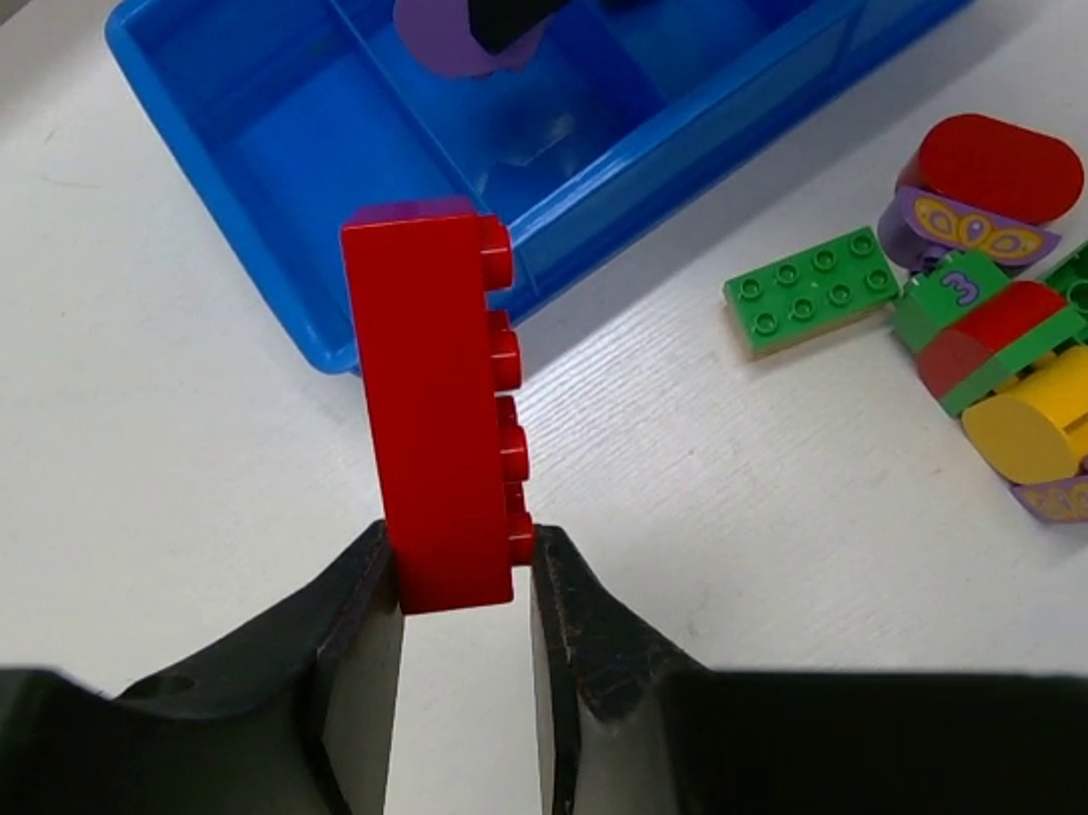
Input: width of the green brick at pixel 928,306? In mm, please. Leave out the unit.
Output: 21
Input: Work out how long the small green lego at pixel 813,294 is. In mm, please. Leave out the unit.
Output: 63
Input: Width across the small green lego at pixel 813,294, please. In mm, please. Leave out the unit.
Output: 35
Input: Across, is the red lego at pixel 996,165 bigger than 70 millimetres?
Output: No.
